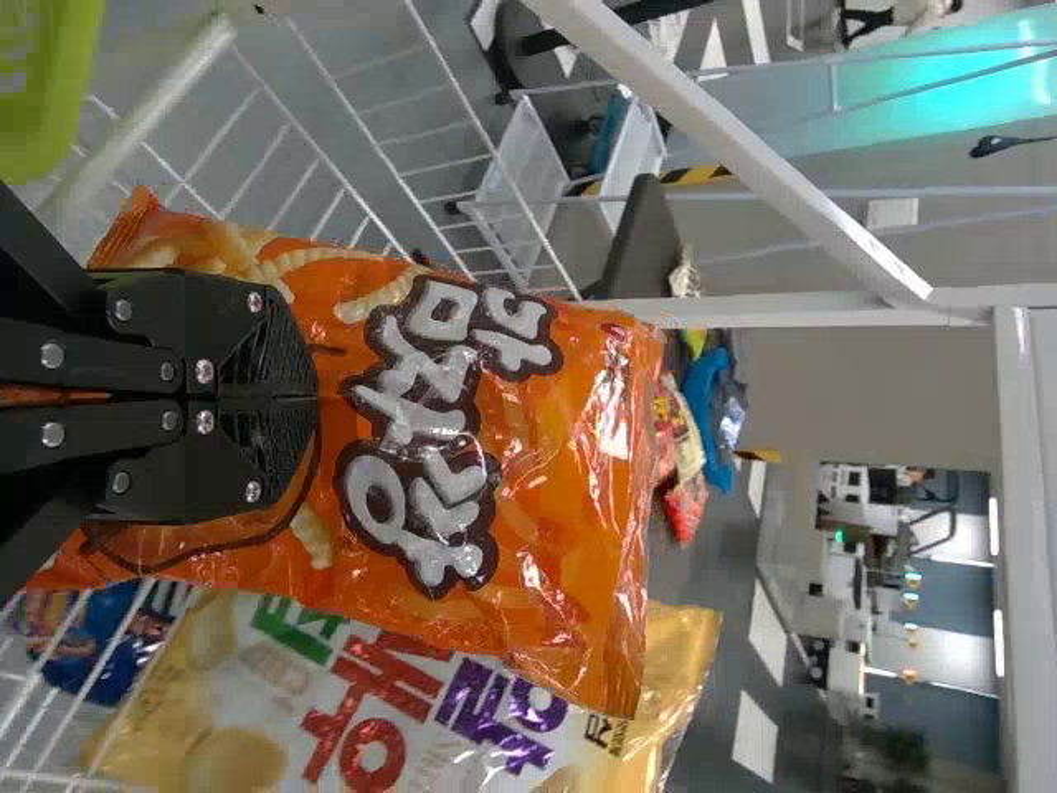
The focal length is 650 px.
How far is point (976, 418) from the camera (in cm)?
177.3
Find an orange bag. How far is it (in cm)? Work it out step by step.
Position in the image: (540, 478)
Opposite edges: (335, 611), (411, 265)
Span in pixels = sqrt((411 - 335)**2 + (611 - 265)**2) = 354 px
True span ~ 9.5 cm
Distance = focal length * true span / span in pixels = 650 * 9.5 / 354 = 17.4 cm
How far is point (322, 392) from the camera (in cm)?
16.5
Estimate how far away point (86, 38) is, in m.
0.263
